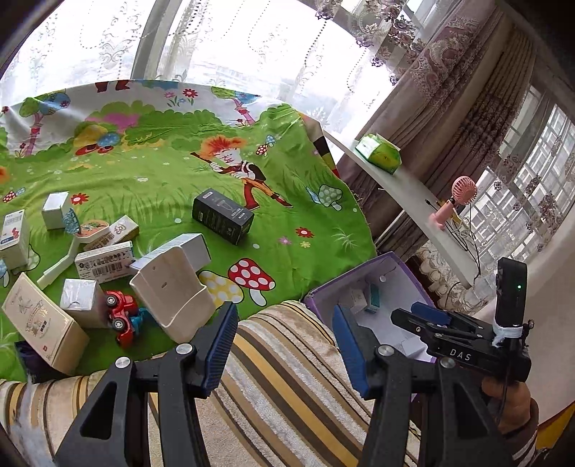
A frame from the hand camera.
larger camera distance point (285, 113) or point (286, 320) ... point (285, 113)
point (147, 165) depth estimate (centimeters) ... 35.2
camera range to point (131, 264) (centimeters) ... 19.8
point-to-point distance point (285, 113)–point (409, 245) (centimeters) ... 130.6
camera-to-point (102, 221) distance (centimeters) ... 21.8
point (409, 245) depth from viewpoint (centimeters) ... 140.8
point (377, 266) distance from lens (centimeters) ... 50.5
